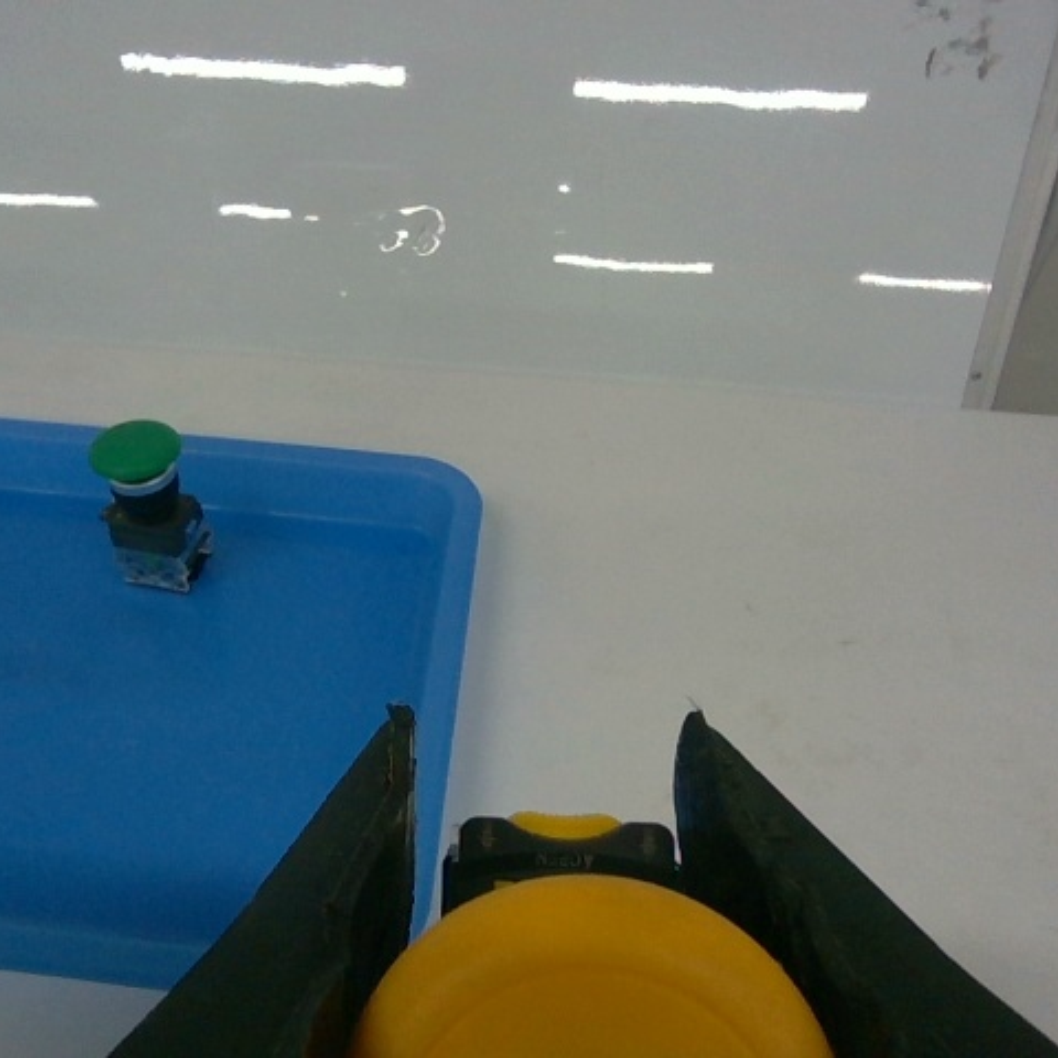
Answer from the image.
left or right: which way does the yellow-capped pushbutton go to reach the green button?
Left
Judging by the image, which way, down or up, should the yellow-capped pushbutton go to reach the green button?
Up
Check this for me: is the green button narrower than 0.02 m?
No
